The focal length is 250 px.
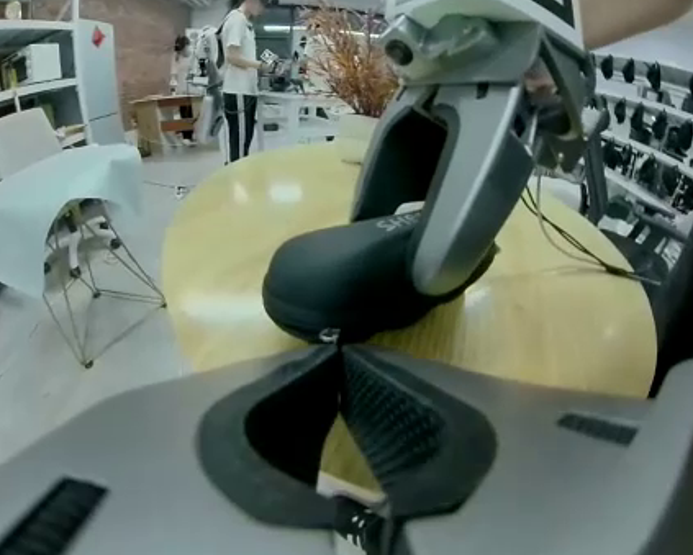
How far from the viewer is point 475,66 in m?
0.084

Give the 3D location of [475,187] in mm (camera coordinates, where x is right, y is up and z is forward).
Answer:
(57, 37, 96)

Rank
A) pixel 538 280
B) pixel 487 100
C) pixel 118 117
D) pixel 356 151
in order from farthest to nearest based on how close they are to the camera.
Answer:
pixel 118 117, pixel 356 151, pixel 538 280, pixel 487 100

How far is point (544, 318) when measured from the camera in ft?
0.549

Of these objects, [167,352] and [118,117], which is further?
[118,117]

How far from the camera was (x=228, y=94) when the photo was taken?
1211 mm

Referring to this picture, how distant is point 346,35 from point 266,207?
0.854ft

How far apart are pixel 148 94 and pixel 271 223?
412.7 cm

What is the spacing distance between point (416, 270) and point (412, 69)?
0.382 feet

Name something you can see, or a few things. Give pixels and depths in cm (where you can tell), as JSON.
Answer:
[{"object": "case", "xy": [335, 275], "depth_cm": 11.8}, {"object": "cloth-draped chair", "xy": [58, 220]}]

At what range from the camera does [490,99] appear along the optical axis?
85 mm

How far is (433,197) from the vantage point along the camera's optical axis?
0.106 meters

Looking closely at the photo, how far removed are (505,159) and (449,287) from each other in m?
0.066

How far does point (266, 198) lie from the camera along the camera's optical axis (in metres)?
0.260

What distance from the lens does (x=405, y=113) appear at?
0.412 ft

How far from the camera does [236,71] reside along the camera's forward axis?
1.123 metres

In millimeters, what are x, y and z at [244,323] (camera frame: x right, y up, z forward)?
(-59, -29, 142)

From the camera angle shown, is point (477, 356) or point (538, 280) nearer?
point (477, 356)
